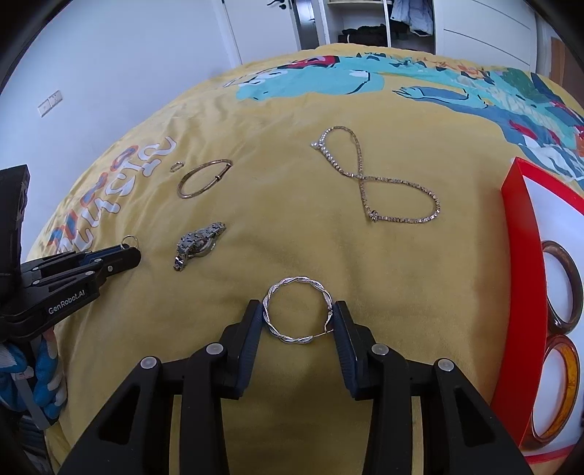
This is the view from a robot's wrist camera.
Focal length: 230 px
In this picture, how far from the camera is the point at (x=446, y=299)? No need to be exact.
About 101 millimetres from the camera.
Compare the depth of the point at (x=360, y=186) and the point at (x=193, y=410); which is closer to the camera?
the point at (x=193, y=410)
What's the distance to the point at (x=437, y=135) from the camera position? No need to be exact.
Estimated at 186 millimetres.
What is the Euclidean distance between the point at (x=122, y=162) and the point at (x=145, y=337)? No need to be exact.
391 millimetres
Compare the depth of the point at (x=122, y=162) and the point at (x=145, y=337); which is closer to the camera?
The point at (x=145, y=337), I think.
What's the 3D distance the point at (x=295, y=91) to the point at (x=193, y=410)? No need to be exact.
roughly 422 millimetres
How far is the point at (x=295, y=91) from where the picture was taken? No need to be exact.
Roughly 322 millimetres.
